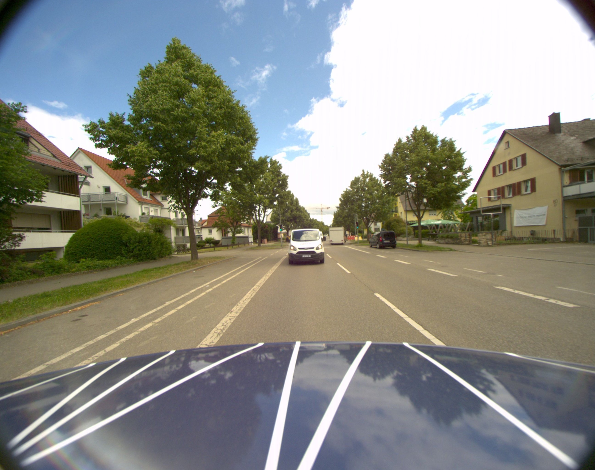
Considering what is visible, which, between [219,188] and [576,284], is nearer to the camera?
[576,284]

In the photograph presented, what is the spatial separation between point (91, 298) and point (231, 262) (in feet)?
28.0

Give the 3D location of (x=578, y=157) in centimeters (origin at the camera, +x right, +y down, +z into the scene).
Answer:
(2333, -669, 1743)

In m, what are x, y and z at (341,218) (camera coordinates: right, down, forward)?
(11.05, -4.88, 53.99)

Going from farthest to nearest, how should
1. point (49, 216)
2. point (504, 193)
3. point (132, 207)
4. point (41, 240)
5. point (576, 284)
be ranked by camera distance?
point (132, 207) > point (504, 193) > point (49, 216) > point (41, 240) > point (576, 284)

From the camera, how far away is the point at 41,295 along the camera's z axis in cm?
640

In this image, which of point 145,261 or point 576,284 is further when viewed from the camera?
point 145,261

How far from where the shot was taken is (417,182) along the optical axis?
51.0 ft

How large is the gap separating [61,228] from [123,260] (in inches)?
397

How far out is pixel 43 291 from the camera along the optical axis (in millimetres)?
6783

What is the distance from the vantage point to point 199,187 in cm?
1177

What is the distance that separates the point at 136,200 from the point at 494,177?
43.0 metres

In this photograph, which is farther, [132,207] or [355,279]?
[132,207]

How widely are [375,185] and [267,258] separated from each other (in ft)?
85.1

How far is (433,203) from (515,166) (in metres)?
10.8

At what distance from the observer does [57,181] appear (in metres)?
16.2

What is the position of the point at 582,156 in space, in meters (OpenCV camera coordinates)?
(23.61, -6.73, 17.42)

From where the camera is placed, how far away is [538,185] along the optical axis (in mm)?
19212

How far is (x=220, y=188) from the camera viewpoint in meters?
14.4

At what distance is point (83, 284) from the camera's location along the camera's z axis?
25.5 ft

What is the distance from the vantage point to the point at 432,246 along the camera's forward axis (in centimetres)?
2069

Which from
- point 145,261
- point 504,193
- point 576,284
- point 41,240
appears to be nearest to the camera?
point 576,284

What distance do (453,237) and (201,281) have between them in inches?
883
